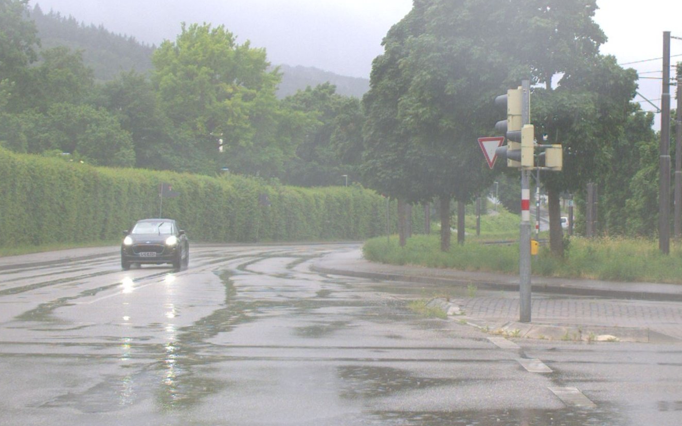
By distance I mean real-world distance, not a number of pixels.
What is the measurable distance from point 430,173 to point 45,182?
24463 mm

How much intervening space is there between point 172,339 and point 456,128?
22436 mm

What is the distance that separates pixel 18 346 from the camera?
19.5 meters

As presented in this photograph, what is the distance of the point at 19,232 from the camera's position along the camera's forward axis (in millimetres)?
68856

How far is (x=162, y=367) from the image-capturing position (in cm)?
1684

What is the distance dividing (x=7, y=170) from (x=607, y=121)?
29956 millimetres

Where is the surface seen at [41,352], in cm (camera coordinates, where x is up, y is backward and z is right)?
(-149, -1902, -323)

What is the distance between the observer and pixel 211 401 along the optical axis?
14390 millimetres

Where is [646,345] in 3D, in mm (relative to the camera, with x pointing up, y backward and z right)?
(-1550, -20812, 3615)

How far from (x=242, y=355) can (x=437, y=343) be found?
9.06 feet

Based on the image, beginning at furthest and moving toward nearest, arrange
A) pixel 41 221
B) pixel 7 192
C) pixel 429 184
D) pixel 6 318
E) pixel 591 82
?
1. pixel 41 221
2. pixel 7 192
3. pixel 429 184
4. pixel 591 82
5. pixel 6 318

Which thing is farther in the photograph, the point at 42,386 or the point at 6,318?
the point at 6,318

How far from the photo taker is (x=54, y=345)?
64.3ft

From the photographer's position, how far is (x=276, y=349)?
63.4 ft

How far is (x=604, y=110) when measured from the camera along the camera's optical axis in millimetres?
41643

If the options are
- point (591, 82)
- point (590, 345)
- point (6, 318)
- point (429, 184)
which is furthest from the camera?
point (429, 184)

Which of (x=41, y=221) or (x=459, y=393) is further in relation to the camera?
(x=41, y=221)

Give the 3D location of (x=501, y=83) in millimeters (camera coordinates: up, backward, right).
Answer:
(3339, -45760, 4167)

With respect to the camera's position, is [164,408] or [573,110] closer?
[164,408]

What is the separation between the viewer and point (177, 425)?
12364 mm

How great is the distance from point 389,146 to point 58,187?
25.2 metres

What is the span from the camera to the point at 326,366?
57.3 ft

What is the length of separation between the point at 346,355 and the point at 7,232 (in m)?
49.4
